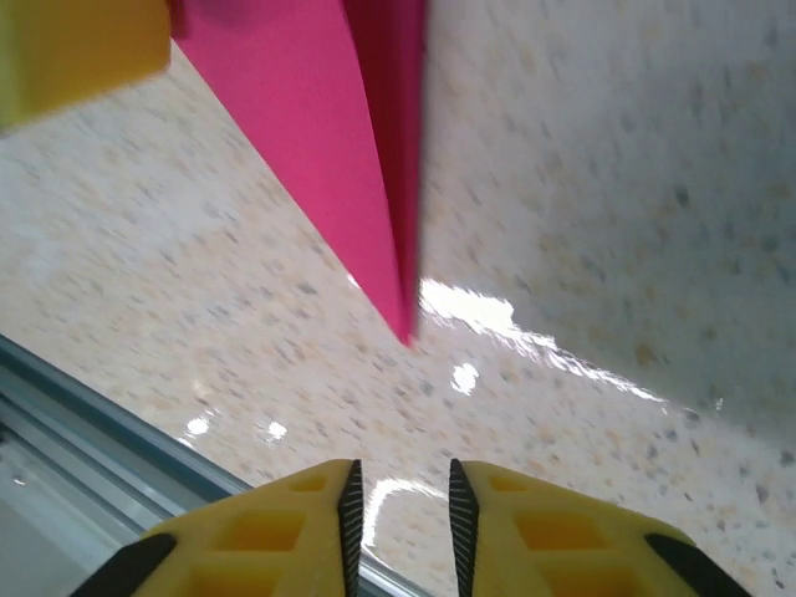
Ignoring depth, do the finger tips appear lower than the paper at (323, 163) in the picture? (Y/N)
Y
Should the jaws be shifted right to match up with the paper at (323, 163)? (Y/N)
N
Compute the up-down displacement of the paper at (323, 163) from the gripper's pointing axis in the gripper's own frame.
up: 48 millimeters
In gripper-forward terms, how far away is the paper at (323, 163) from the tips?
about 68 millimeters
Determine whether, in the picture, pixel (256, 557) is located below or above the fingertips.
below
